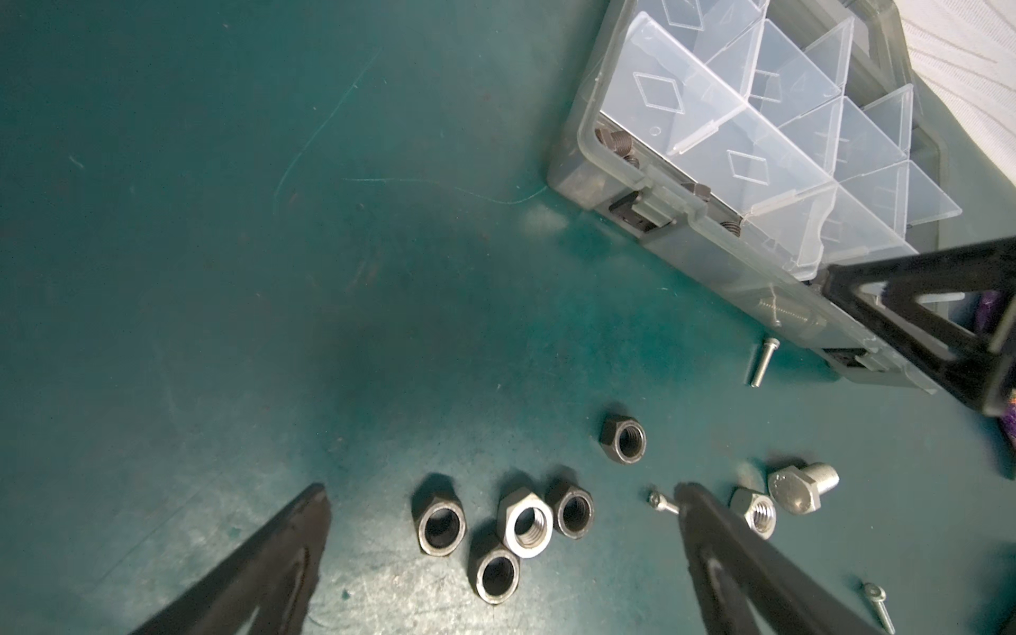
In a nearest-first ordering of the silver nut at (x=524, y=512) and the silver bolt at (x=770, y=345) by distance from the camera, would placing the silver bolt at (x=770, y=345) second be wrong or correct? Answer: correct
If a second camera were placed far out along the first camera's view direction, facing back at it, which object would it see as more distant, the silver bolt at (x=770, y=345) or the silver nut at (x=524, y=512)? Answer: the silver nut
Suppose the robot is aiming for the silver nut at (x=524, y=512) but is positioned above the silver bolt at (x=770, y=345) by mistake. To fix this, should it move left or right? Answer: left
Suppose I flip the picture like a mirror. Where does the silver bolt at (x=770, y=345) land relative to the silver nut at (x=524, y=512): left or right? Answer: left
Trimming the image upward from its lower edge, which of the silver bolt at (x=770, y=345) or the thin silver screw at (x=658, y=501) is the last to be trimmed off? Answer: the silver bolt
